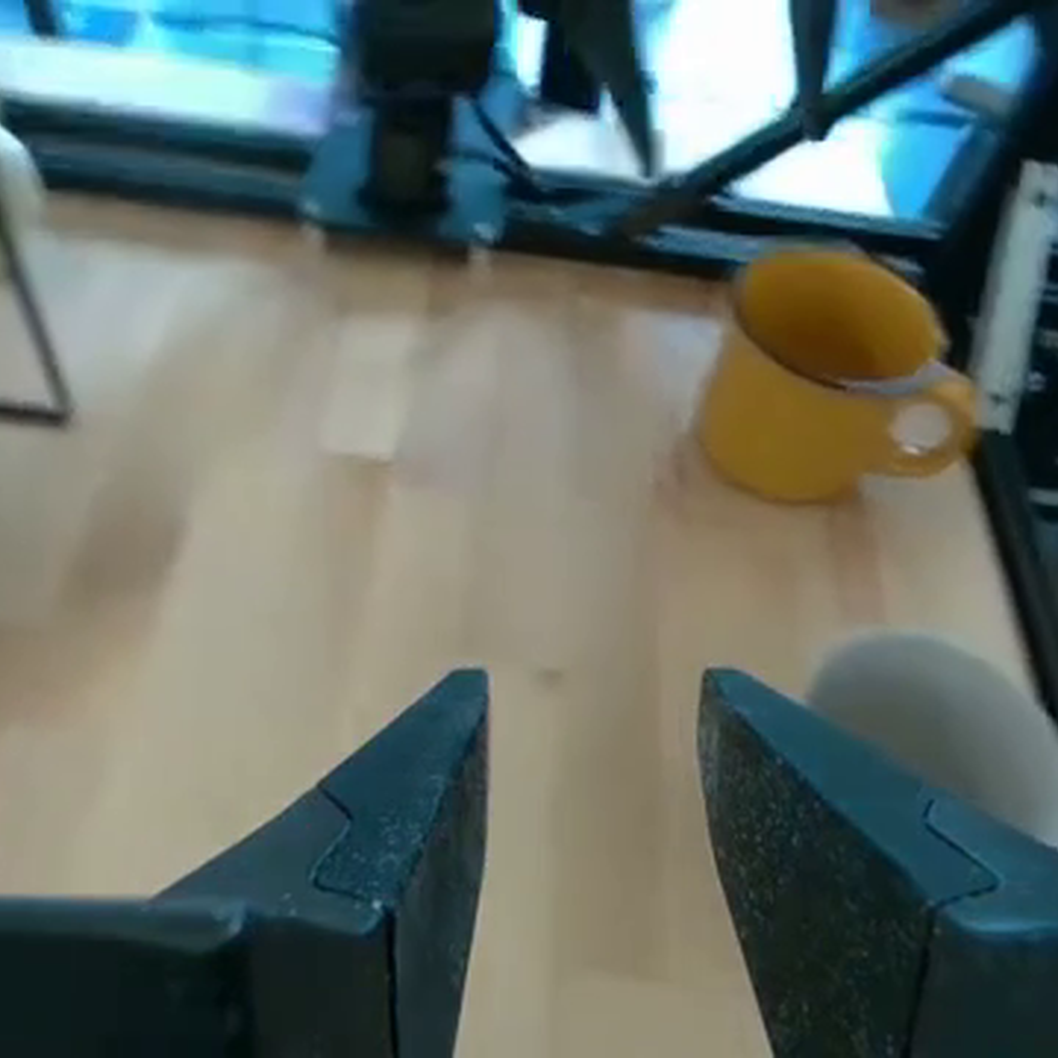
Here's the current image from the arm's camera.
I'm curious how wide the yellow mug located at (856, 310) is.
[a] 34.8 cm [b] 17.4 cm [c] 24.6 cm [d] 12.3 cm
d
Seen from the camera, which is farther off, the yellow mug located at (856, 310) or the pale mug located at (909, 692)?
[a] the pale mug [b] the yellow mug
b
